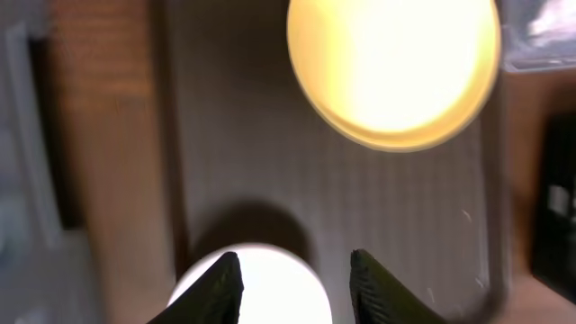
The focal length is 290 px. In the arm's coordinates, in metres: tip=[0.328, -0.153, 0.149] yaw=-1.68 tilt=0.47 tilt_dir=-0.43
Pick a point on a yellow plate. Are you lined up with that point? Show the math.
Yellow plate: pixel (394, 58)
Spot straight below the gripper: (259, 200)
Gap right in the image ≈ 0.116 m
Gap up in the image ≈ 0.122 m
Image right, in the arm's axes = (cos(yaw), sin(yaw)) = (cos(-1.68), sin(-1.68)) = (-0.109, -0.994)
Image up, in the arm's axes = (-sin(yaw), cos(yaw)) = (0.994, -0.109)
Move = gap right * image right + gap up * image up = 0.116 * (-0.109, -0.994) + 0.122 * (0.994, -0.109) = (0.109, -0.129) m
Goal = tip + move = (0.328, -0.153) + (0.109, -0.129) = (0.437, -0.282) m
Distance to move = sqrt(0.109^2 + (-0.129)^2) = 0.169 m
Lined up (within 0.02 m)? 0.169 >= 0.02, so no
